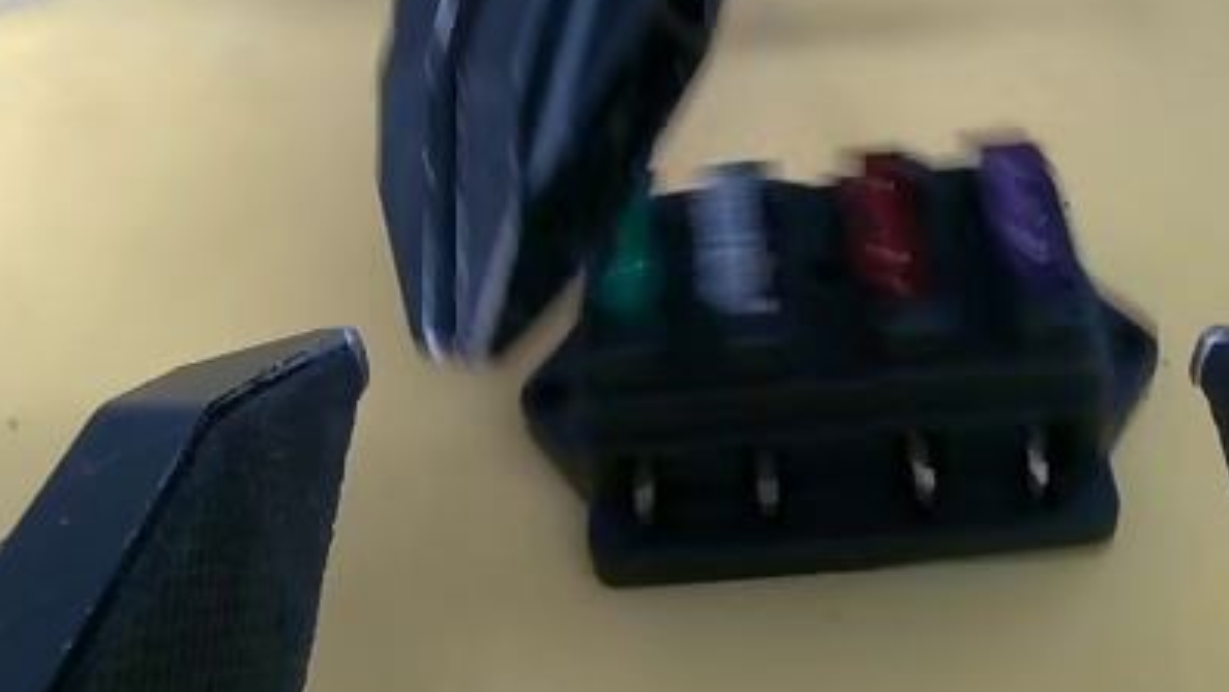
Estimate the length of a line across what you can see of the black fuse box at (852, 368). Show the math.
Physical span ≈ 8.1 cm
Endpoints: (526, 404), (1149, 336)
Span in the image = √((1149 − 526)² + (404 − 336)²) = 627 px
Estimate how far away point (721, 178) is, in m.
0.153
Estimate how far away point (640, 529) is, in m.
0.147
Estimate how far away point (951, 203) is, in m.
0.152
